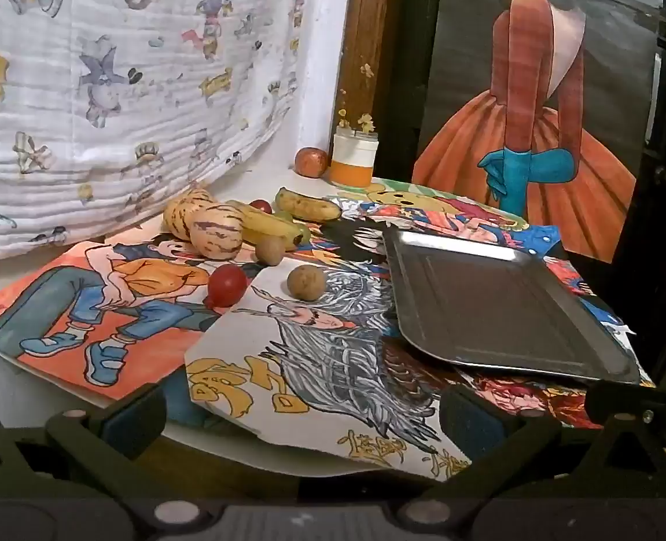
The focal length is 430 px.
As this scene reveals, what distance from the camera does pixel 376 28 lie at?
2.485 ft

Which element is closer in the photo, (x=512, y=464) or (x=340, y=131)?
(x=512, y=464)

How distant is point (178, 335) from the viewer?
9.72 inches

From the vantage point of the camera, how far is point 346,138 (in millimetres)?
744

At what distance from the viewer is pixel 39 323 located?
0.221 m

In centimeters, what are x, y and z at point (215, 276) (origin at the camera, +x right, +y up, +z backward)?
(-8.2, -0.4, -29.4)

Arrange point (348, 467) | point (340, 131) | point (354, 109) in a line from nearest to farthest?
point (348, 467), point (340, 131), point (354, 109)

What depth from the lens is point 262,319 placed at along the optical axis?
284mm

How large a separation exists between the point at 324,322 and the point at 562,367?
7.20 inches

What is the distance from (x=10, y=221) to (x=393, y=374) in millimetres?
271

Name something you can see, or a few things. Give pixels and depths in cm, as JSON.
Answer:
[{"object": "red tomato", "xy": [227, 284], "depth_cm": 29.4}, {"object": "metal tray", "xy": [501, 299], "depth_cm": 39.7}]

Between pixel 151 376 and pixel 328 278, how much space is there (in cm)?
19.9

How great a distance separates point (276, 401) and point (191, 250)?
236mm

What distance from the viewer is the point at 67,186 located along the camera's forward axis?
27.3 centimetres

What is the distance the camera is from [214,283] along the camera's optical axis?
0.957 feet

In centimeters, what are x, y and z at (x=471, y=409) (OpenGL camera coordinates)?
(4.0, -3.9, -11.3)

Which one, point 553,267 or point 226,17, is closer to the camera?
point 226,17

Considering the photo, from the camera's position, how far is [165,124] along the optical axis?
37.1cm
